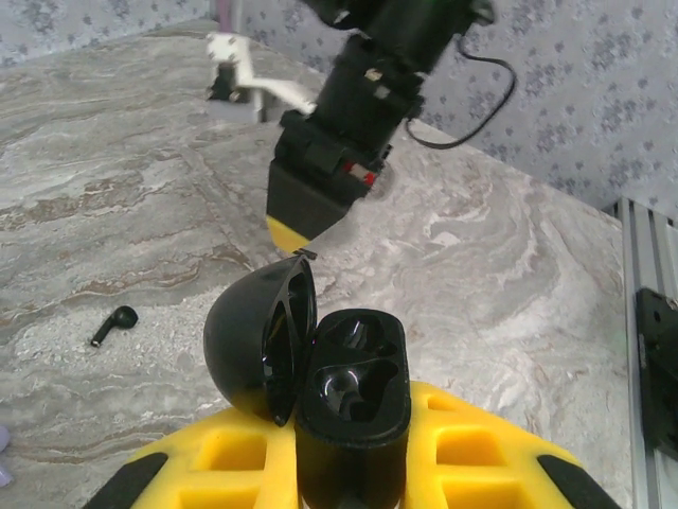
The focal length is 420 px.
Length of the straight line joining the charging case at <349, 392> and the loose earbud at <113, 322> in cm?
Answer: 25.4
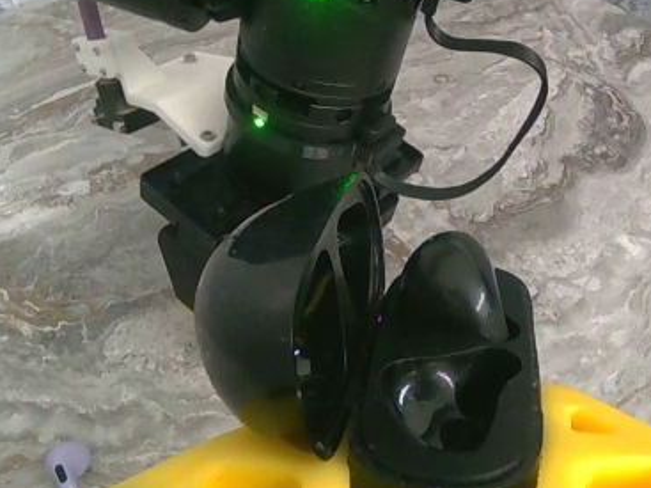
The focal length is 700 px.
Length of the straight line joining point <451, 274> and point <192, 407> in cm?
Answer: 27.3
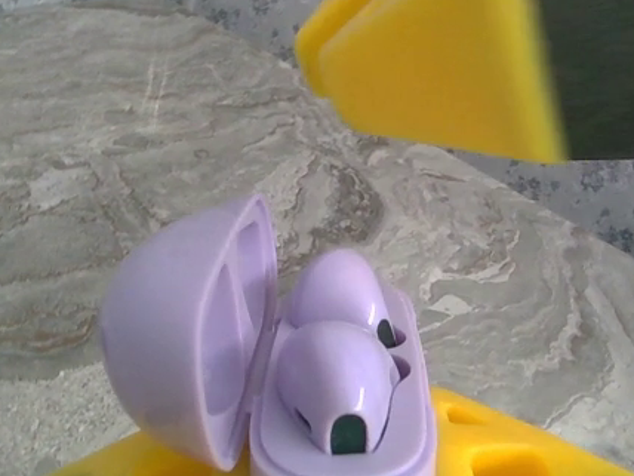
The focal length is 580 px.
Length of the straight line joining the charging case at <339, 473> and point <17, 266> in cm?
Answer: 33.6
